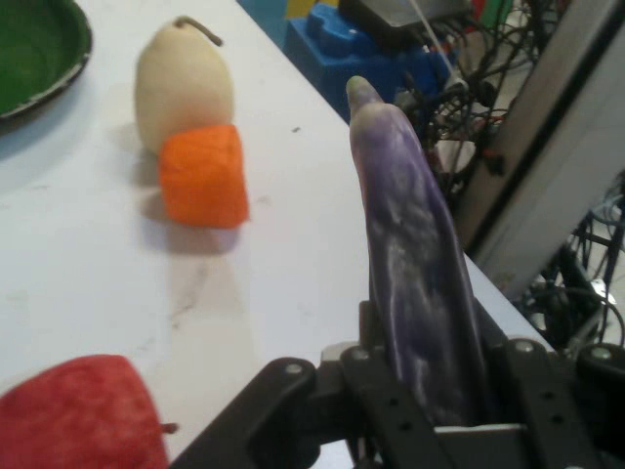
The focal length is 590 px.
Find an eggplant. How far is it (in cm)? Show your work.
Location: (422, 295)
Edges: (370, 260), (457, 241)
Span in pixels = √((457 - 370)² + (260 - 241)²) = 89 px
True span ≈ 2.6 cm
Distance = focal length × true span / span in pixels = 590 × 2.6 / 89 = 17.2 cm
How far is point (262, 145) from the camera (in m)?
0.450
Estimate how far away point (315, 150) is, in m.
0.459
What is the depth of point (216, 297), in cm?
34.7
